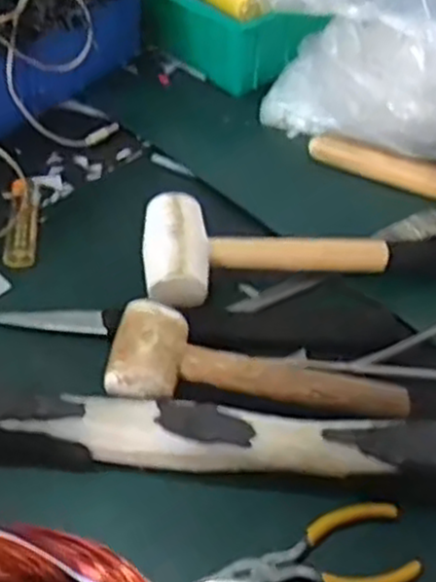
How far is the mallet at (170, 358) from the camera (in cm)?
47.6
